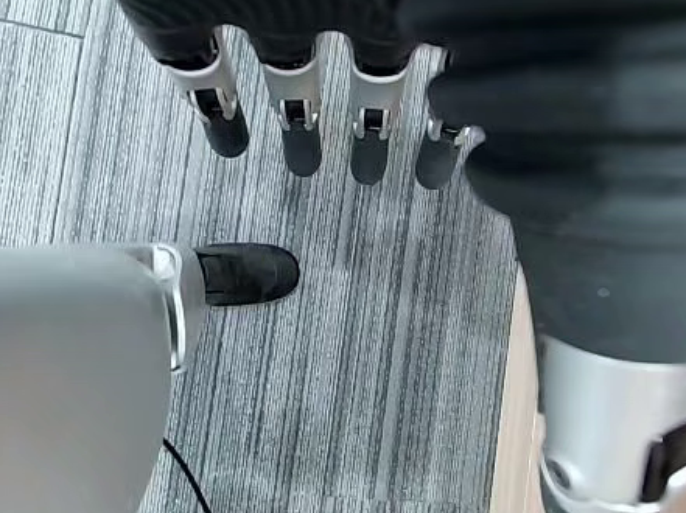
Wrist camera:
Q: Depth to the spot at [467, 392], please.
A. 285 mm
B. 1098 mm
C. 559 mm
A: C. 559 mm
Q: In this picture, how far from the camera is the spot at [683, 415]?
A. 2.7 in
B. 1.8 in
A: A. 2.7 in
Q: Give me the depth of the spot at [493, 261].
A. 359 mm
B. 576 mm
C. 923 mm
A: B. 576 mm
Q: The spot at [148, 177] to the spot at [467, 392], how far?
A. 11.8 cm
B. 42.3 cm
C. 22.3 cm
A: B. 42.3 cm
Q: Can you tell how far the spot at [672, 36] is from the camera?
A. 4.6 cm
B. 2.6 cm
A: A. 4.6 cm
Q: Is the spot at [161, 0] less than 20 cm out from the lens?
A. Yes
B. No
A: A. Yes
